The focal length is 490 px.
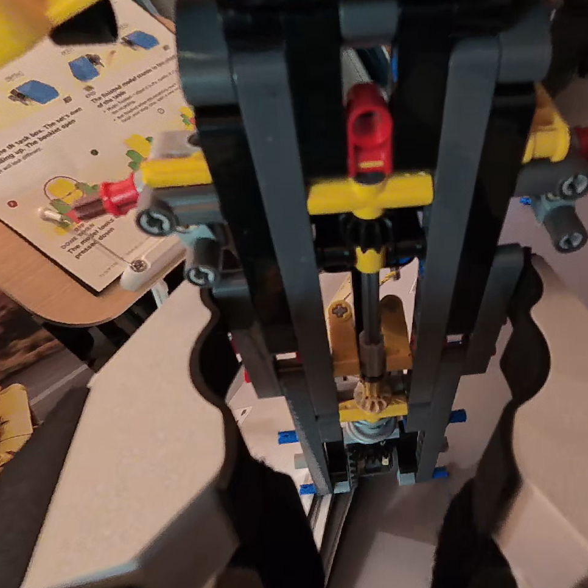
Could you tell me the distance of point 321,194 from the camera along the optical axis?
91 millimetres

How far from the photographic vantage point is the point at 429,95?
7.8cm

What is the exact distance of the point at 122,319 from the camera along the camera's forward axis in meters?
0.711

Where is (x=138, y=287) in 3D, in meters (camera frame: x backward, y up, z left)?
(-0.457, 0.004, 0.128)

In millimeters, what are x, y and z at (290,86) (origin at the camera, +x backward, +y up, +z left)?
(-78, 31, -1)

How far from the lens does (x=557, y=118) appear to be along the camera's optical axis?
87 millimetres

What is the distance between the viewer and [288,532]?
224 mm

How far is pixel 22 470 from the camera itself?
8.0cm

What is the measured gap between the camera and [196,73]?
0.078 metres

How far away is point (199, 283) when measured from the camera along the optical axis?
0.379 ft

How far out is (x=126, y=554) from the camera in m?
0.065

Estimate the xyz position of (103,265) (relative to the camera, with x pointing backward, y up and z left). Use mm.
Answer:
(-455, 23, 155)
